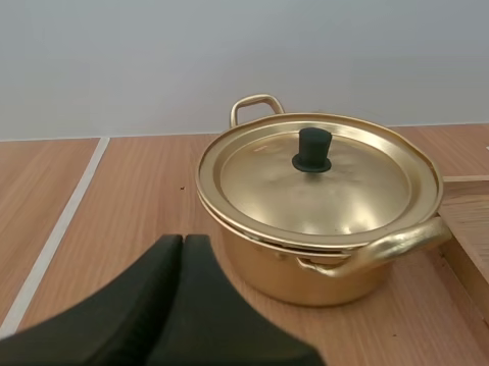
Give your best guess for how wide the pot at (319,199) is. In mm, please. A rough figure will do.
160
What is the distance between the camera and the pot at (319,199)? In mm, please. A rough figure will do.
258
